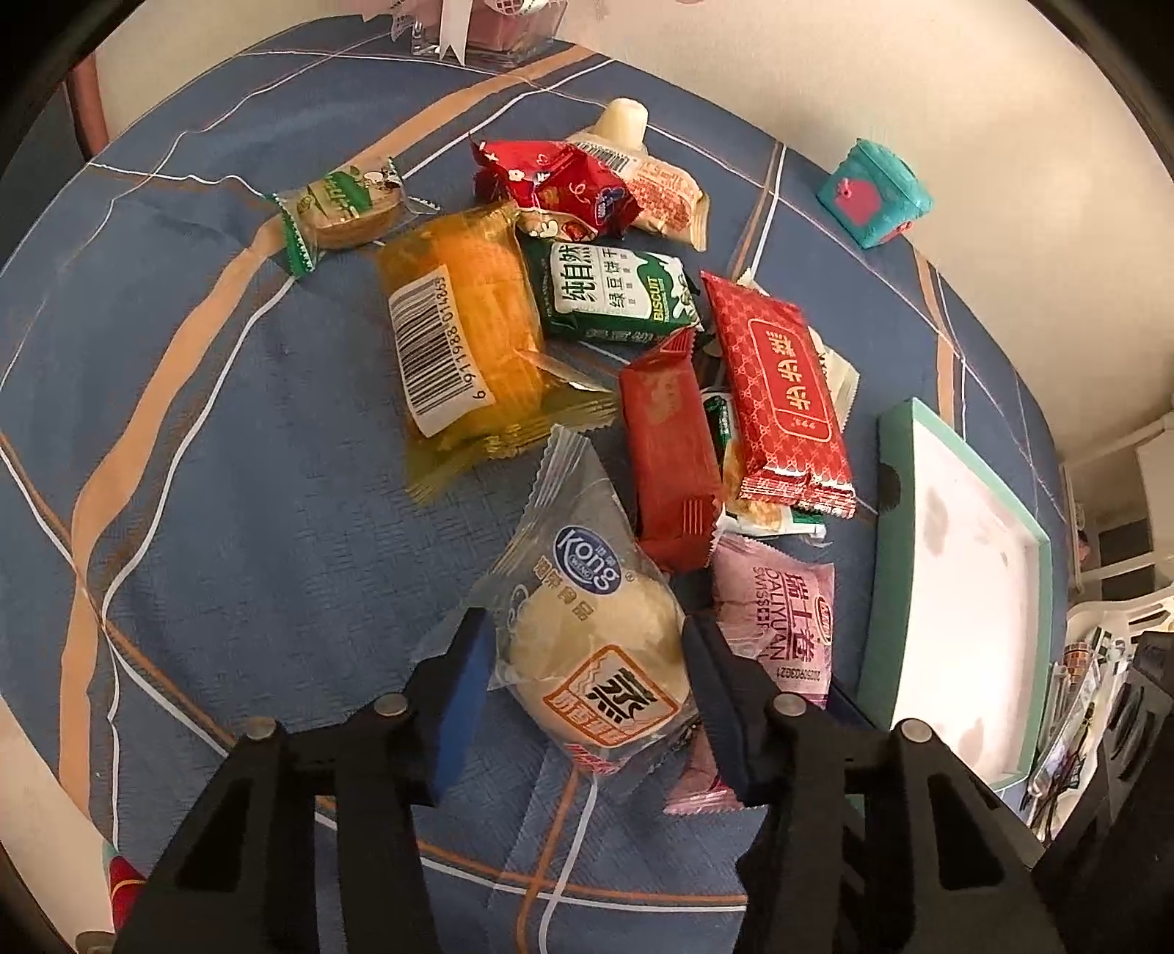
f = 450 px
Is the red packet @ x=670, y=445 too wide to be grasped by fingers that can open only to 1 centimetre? yes
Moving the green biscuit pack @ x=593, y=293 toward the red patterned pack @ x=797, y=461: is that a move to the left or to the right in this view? right
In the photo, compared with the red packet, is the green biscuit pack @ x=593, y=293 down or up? up
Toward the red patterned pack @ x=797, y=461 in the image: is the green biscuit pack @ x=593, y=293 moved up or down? down
